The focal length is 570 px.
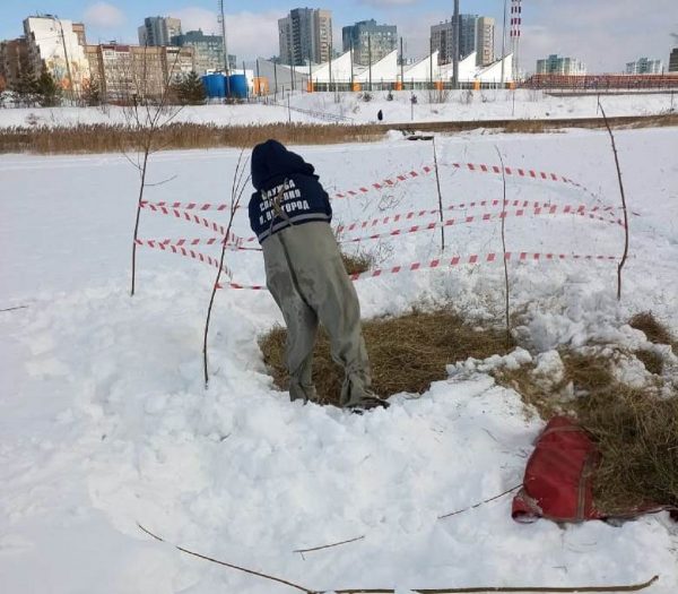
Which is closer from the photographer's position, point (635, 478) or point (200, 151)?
point (635, 478)

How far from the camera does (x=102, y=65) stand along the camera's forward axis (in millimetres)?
18391

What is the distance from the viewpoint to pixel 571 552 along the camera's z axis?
8.26 feet

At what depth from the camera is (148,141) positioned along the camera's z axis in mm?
4824

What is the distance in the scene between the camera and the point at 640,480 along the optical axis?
2.84 m

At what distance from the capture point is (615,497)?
9.06 feet

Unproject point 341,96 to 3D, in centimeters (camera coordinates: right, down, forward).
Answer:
(21, -1506, 4297)

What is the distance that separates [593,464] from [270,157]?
8.20ft

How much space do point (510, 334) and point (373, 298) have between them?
1.45 m

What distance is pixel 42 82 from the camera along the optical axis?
37562mm

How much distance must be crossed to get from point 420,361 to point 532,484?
1.73m

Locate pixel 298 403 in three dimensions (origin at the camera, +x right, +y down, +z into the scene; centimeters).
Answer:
(-26, 68, 363)

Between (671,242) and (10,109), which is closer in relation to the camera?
(671,242)

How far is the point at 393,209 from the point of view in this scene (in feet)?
31.2

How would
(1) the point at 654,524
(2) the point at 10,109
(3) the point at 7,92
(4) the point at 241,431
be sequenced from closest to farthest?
(1) the point at 654,524 → (4) the point at 241,431 → (2) the point at 10,109 → (3) the point at 7,92

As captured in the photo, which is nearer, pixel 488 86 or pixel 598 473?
pixel 598 473

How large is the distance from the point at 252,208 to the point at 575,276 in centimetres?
330

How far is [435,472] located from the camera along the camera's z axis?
10.0 ft

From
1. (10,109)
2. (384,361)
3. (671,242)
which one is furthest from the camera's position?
(10,109)

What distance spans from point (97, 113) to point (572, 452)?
34636mm

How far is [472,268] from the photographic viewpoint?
19.5 feet

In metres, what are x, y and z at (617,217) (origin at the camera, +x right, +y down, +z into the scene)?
(4.08, -1.16, 8.36)

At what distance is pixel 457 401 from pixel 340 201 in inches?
277
